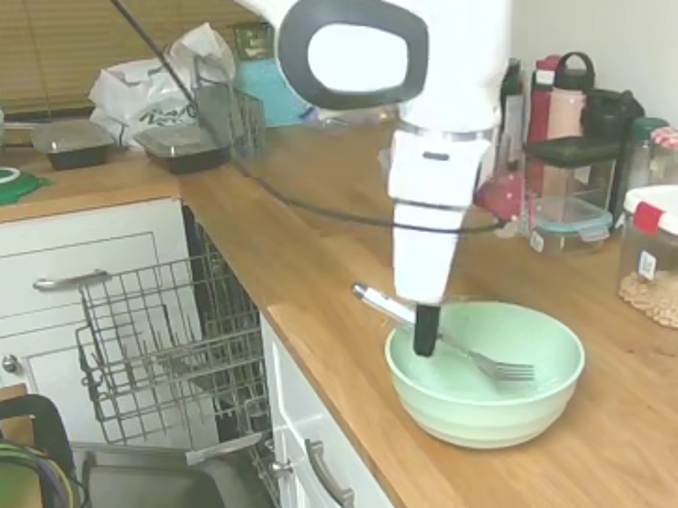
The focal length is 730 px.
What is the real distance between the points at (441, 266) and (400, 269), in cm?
3.3
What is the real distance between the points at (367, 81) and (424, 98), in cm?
5.1
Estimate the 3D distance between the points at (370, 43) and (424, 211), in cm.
12.7
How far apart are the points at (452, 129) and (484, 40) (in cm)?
6.9
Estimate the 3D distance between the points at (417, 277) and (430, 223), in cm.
4.4
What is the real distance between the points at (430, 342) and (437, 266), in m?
0.16
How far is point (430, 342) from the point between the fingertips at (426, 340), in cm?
1.1
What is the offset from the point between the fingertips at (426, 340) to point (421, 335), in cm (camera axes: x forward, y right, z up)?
-1.4, -0.6, 0.6
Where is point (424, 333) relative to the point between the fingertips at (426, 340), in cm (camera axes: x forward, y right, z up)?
-1.7, -0.2, 0.8
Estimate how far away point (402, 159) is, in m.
0.57
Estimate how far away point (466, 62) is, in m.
0.54
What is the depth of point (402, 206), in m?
0.56
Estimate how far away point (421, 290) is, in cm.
57.8
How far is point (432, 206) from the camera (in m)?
0.56
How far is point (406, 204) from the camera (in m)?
0.56
